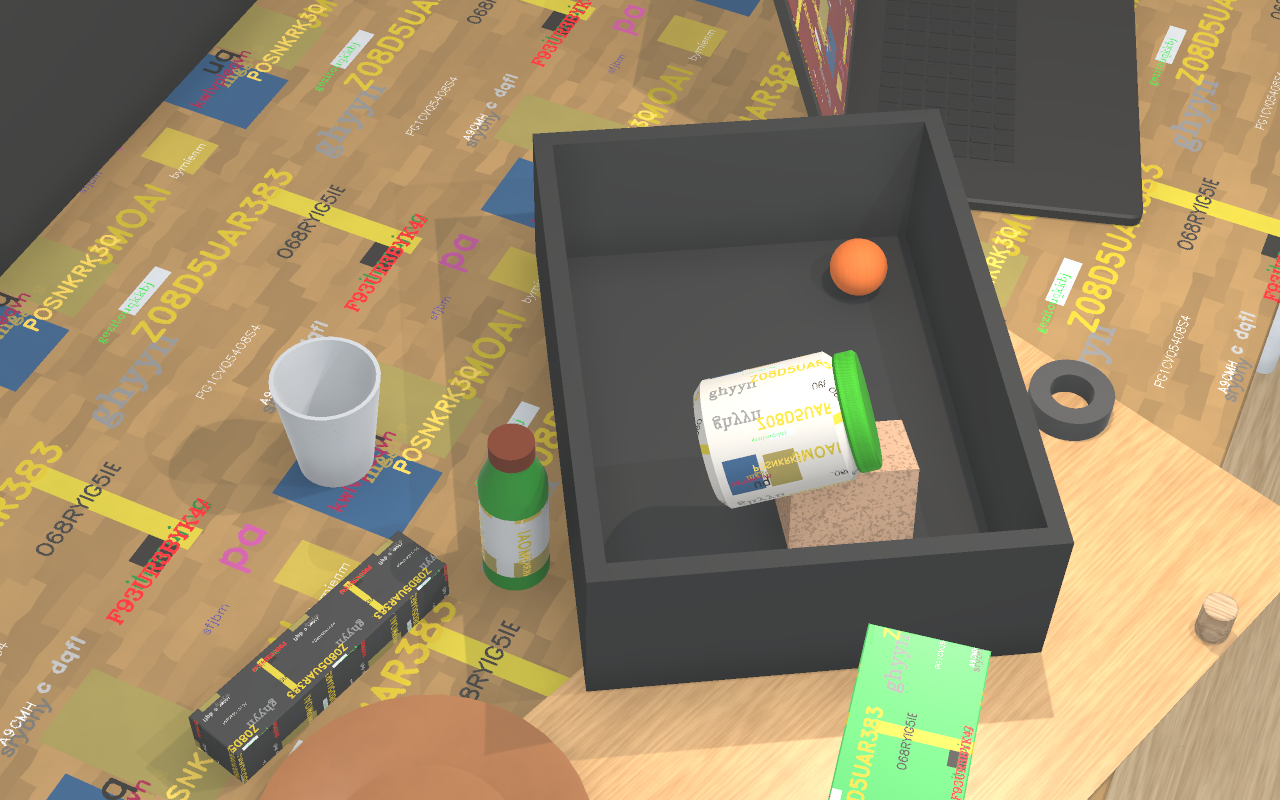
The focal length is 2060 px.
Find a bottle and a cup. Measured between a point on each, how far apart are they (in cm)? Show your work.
Bottle: at (514, 510), depth ≈ 131.1 cm
Cup: at (327, 392), depth ≈ 143.6 cm
Gap in the image plane ≈ 15.7 cm
Depth gap = 143.6 - 131.1 = 12.5 cm
Distance = √(gap in the image plane² + depth gap²) = √(15.7² + 12.5²) = 20.1 cm
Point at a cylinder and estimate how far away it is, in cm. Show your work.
Pixel: (1216, 618)
Edge pixels: (1207, 641), (1225, 594)
Size in pixels = √((1225 - 1207)² + (641 - 594)²) = 50 px
Real size ≈ 3.3 cm
Depth = focal length · real size / size in pixels = 2060 · 3.3 / 50 = 136.0 cm
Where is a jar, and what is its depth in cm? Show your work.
Pixel: (786, 428)
Edge pixels: (700, 447), (871, 408)
Size in pixels = √((871 - 700)² + (447 - 408)²) = 175 px
Real size ≈ 10.8 cm
Depth = focal length · real size / size in pixels = 2060 · 10.8 / 175 = 127.1 cm
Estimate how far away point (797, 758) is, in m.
1.29
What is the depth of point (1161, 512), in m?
1.43
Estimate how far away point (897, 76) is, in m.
1.71
